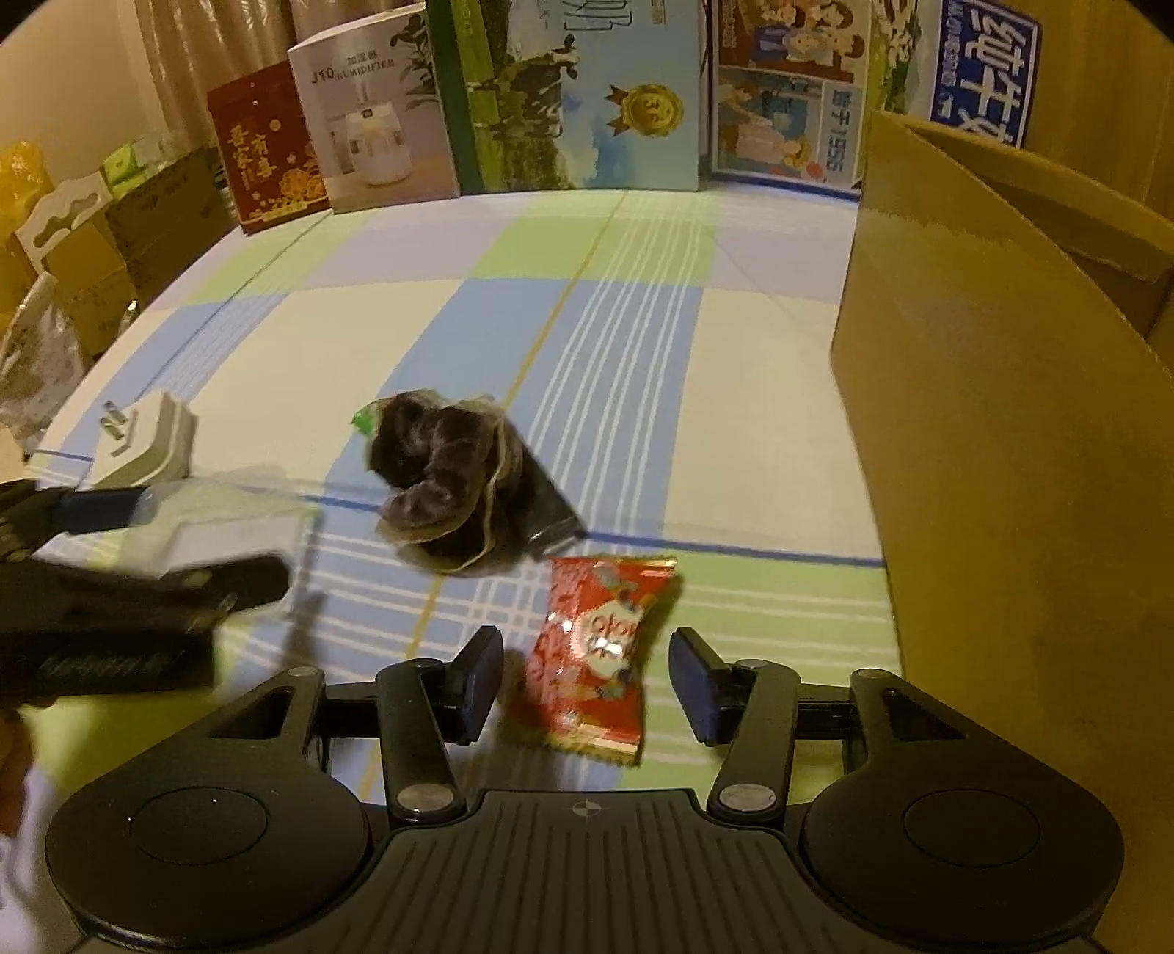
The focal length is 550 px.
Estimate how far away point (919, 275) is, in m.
0.136
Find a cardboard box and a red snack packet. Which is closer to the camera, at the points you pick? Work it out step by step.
Cardboard box: pixel (1009, 398), depth: about 9.5 cm
Red snack packet: pixel (580, 697), depth: about 15.1 cm
Depths: 9.5 < 15.1
Closer to the camera: cardboard box
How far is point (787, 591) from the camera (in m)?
0.179
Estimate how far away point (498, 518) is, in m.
0.186
